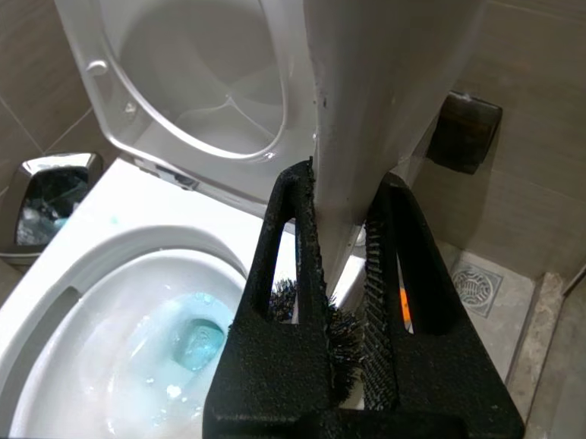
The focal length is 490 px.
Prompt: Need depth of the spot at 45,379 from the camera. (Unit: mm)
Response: 647 millimetres

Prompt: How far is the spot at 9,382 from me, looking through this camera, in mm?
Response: 599 millimetres

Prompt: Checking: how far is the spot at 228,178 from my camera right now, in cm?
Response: 62.1 centimetres

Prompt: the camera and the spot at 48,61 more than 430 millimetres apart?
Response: Yes

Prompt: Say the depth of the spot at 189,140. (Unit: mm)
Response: 586 millimetres

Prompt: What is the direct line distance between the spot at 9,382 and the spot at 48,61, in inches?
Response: 23.2 inches

